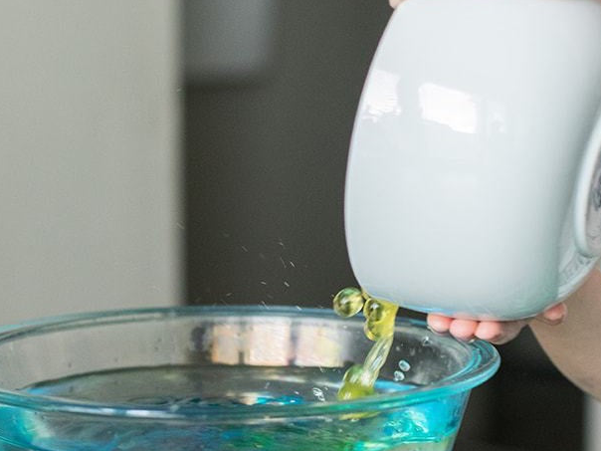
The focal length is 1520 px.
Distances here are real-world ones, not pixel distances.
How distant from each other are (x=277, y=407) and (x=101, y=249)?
4.86 feet

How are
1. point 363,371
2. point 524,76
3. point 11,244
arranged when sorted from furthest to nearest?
1. point 11,244
2. point 363,371
3. point 524,76

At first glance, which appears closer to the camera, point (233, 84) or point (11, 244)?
point (11, 244)

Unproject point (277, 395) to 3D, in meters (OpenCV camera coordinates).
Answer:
(-0.01, 0.09, 0.84)

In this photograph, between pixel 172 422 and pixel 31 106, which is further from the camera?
pixel 31 106

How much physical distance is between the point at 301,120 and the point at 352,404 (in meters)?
2.13

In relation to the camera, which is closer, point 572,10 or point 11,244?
point 572,10

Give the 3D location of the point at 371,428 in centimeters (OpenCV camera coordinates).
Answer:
(3, 9, 69)

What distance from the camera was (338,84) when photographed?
277 centimetres

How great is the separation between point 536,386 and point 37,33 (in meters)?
1.33

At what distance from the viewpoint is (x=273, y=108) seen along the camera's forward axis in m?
2.72

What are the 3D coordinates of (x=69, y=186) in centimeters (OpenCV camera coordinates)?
(-31, -5, 205)

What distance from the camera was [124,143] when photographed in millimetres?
2099

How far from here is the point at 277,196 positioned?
2737 millimetres

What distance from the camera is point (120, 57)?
2084 millimetres

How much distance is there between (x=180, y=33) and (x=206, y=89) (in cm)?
53

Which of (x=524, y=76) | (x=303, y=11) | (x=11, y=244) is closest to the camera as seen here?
(x=524, y=76)

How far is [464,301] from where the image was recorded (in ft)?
2.23

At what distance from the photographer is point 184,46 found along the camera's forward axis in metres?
2.72

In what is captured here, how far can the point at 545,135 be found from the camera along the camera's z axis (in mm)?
635

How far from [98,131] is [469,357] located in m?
1.36

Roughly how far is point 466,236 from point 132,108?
1491 millimetres

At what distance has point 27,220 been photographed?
2.01 m
